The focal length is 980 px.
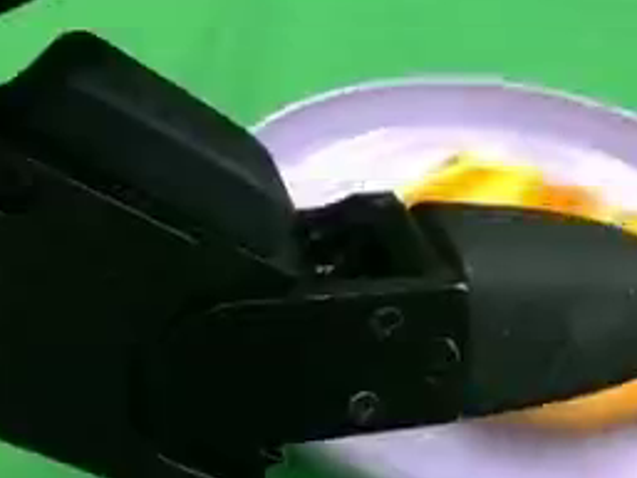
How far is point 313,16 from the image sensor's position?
443 mm

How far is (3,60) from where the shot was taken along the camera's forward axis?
37.6 centimetres

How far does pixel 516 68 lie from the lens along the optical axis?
0.42 metres

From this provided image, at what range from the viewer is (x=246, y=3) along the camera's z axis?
0.44m

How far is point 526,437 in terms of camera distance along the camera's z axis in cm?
24.8

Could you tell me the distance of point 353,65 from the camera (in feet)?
1.34

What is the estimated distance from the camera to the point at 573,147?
0.35m
